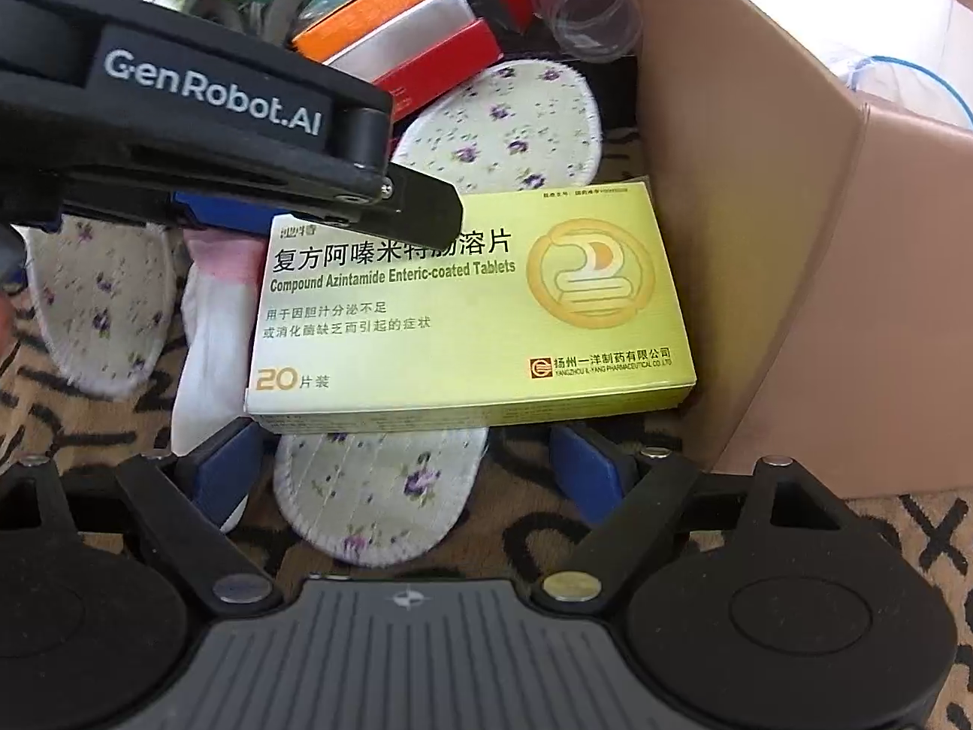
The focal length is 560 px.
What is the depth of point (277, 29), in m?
0.217
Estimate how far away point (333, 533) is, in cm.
14.2
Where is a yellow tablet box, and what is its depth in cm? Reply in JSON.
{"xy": [550, 312], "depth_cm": 14.4}
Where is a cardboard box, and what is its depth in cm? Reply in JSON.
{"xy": [829, 223], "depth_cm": 7.0}
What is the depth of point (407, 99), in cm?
21.9
